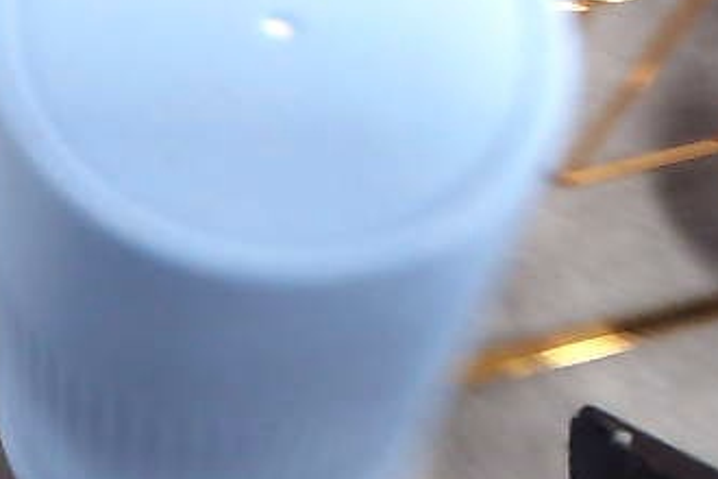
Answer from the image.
What's the planar correction from the current tool axis to the cup in cm? Digits only. Use signs: + is left and down.
=> [-0.3, -4.4]
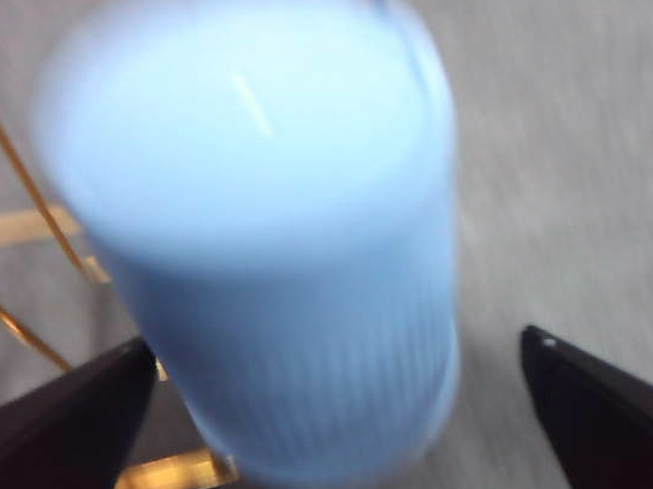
What's the planar correction from the current tool axis to the cup at (x=273, y=224) in cm? Digits only. Use signs: + is left and down.
=> [+1.0, -4.6]
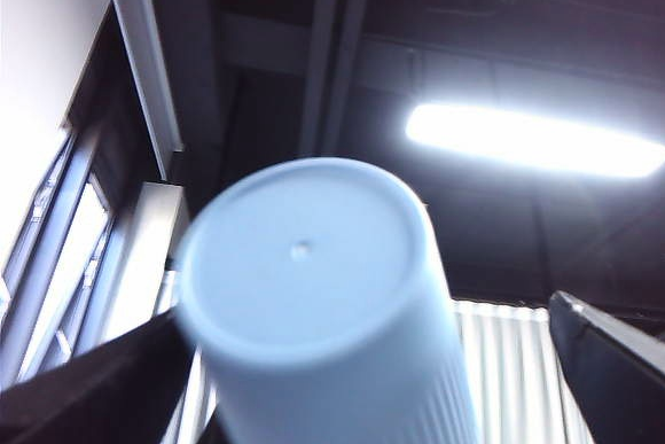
What's the planar correction from the current tool axis to the pale blue ribbed cup in cm? Digits only. Positive means left and down.
=> [+0.9, -2.2]
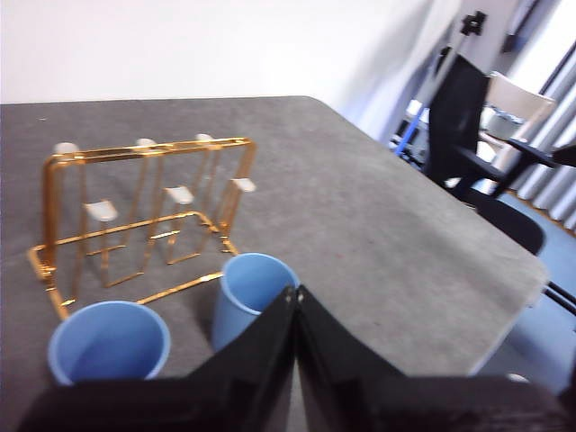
What's the planar correction from the current tool axis to the cups in cm? Digits only. Count left and down as positive.
=> [+16.0, +15.1]
